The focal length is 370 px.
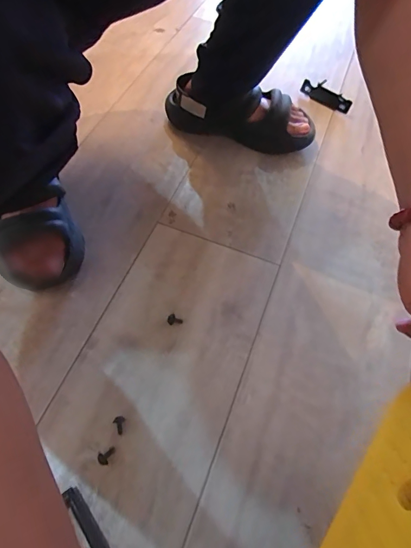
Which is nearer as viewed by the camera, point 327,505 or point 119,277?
point 327,505

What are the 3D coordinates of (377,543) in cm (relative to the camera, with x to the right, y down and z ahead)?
(8.3, 13.0, 17.6)

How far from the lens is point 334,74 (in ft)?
2.636

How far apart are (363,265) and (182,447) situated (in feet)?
1.213

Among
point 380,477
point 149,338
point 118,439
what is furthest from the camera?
point 149,338

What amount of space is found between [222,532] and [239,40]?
0.614 metres

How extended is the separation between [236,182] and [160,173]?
5.14 inches

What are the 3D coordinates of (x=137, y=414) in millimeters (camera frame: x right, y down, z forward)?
(-80, 166, 432)

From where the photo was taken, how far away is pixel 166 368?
46.0 centimetres

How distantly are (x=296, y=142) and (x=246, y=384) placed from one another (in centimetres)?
41.7

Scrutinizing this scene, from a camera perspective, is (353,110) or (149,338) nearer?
(149,338)

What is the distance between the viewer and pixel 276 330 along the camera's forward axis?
1.621 ft

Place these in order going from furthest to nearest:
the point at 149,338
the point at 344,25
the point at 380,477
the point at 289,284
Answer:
the point at 344,25 → the point at 289,284 → the point at 149,338 → the point at 380,477

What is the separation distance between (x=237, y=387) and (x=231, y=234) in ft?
0.767

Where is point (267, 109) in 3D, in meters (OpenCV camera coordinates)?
(0.107, -0.283, 0.632)

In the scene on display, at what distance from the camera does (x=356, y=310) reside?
51.7cm

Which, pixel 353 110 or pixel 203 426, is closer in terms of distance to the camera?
pixel 203 426

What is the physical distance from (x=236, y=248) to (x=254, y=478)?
1.003 ft

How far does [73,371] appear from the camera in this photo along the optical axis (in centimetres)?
45.5

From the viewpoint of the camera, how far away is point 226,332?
489mm

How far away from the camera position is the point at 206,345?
477mm

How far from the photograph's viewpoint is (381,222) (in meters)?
0.595

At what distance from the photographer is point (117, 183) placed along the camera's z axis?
0.607 m
